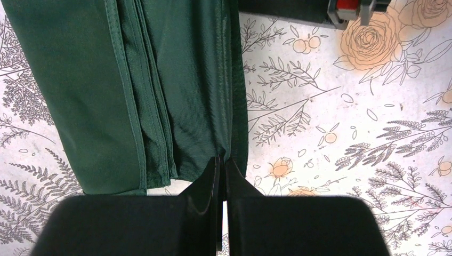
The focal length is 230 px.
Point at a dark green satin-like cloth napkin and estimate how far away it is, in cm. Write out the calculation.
Position in the image: (134, 60)
Endpoints: (43, 97), (245, 97)
Size in the image = 245 − 43 = 202 px
Physical size ≈ 15.7 cm
Distance = focal length × physical size / size in the image = 230 × 15.7 / 202 = 17.9 cm
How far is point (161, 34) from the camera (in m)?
0.161
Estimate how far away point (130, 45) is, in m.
0.165
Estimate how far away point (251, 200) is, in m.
0.034
